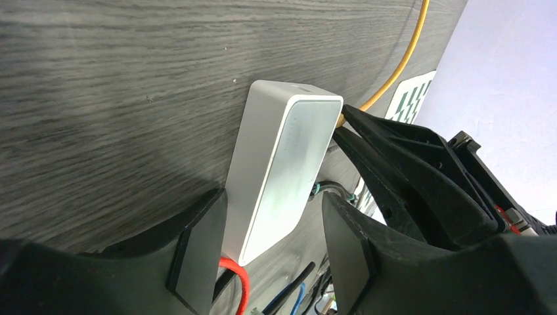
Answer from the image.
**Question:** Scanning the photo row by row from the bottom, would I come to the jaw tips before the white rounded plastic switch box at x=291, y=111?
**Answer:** yes

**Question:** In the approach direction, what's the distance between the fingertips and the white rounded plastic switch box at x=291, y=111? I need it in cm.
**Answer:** 1.6 cm

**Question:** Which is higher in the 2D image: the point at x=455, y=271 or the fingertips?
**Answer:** the fingertips

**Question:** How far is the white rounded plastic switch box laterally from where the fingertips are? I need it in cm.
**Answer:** 0.9 cm to the right

